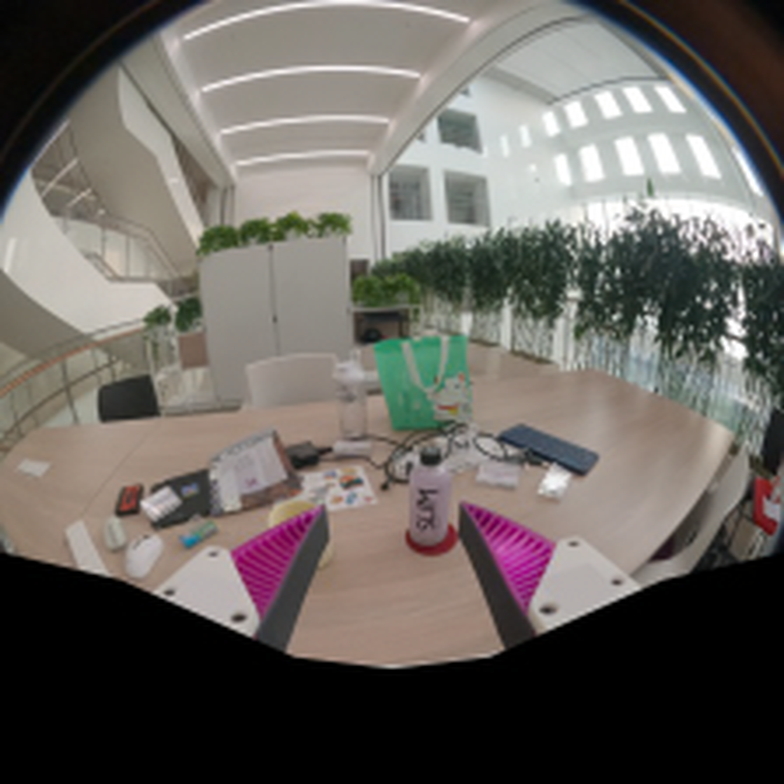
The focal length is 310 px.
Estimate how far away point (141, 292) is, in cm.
360.8
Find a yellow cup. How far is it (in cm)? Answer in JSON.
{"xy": [285, 509], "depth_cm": 45.2}
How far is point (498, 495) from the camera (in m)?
0.580
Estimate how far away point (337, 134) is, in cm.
528.7
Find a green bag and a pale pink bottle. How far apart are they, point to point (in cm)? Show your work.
Green bag: pixel (425, 383), depth ≈ 84.7 cm
Pale pink bottle: pixel (428, 484), depth ≈ 43.6 cm
Offset across the image ≈ 16.3 cm
Depth offset = 84.7 - 43.6 = 41.1 cm
Total distance = √(offset across the image² + depth offset²) = √(16.3² + 41.1²) = 44.2 cm
